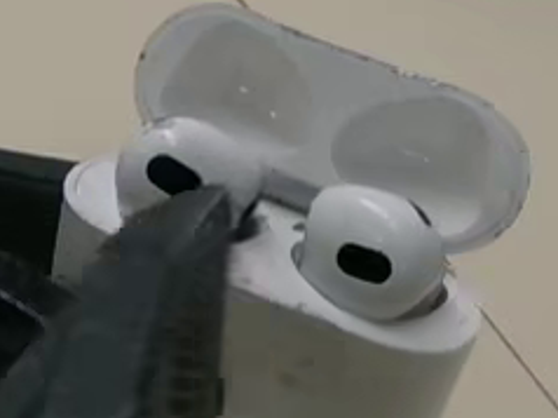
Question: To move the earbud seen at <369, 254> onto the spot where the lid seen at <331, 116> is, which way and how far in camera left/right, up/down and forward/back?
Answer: 0.004 meters left, 0.016 meters up, 0.009 meters forward.

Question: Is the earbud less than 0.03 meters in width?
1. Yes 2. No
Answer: 1

